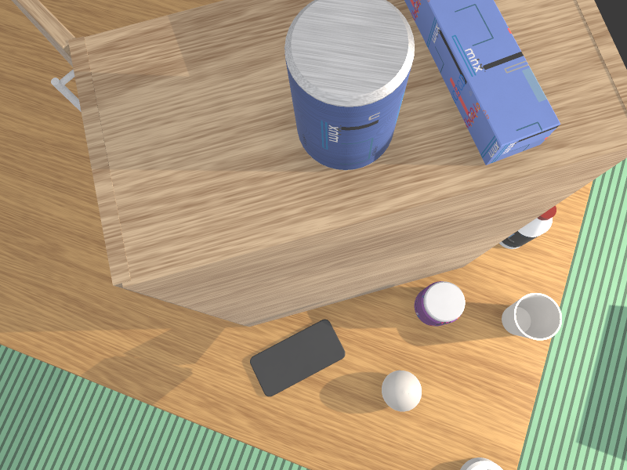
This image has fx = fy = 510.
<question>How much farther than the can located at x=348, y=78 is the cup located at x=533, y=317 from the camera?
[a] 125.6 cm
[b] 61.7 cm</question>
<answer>b</answer>
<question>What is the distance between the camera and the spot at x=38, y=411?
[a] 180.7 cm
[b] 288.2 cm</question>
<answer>a</answer>
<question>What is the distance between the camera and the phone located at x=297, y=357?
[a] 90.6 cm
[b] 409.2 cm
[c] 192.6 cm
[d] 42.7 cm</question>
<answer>a</answer>
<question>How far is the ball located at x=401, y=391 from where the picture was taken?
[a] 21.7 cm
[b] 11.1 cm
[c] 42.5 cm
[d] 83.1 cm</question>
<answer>d</answer>
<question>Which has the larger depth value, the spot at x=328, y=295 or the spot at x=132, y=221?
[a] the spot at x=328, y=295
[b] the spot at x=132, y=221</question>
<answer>a</answer>
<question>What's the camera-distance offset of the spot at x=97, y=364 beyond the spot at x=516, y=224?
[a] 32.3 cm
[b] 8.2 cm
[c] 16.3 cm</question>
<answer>a</answer>
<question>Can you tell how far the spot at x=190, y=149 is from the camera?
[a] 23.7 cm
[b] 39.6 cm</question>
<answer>b</answer>
